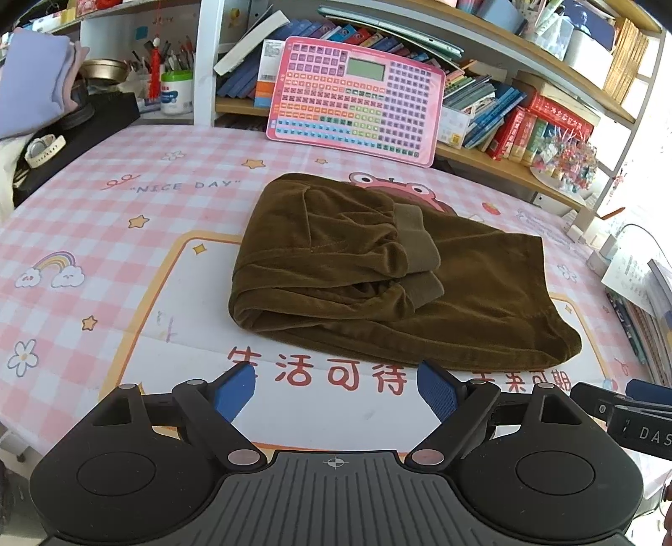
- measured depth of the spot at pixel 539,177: 60 cm
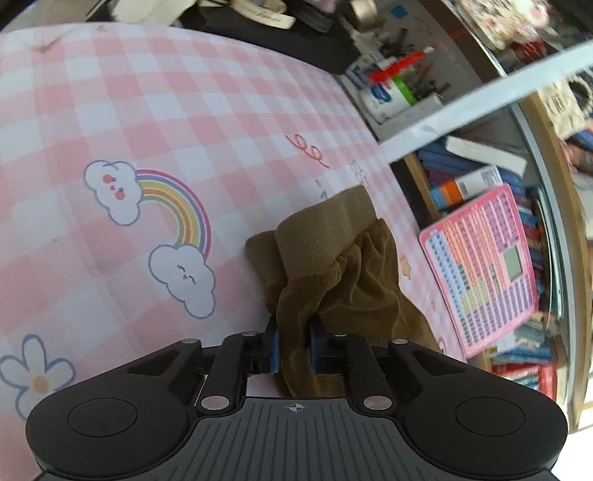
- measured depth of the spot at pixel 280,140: 24 cm
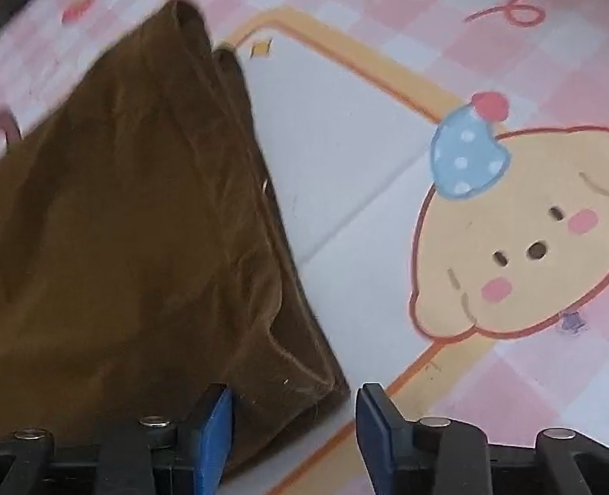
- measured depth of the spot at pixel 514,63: 21 cm
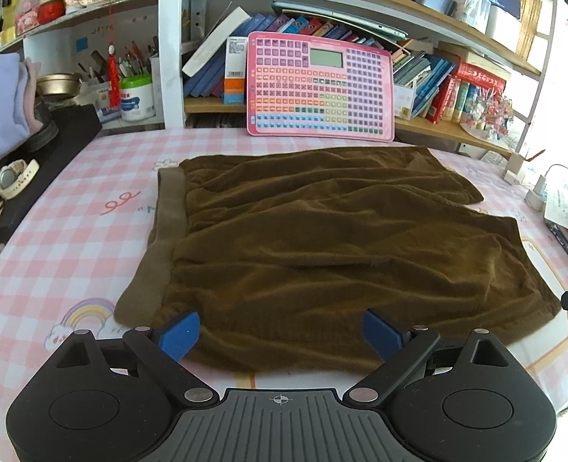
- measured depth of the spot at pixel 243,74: 48 cm
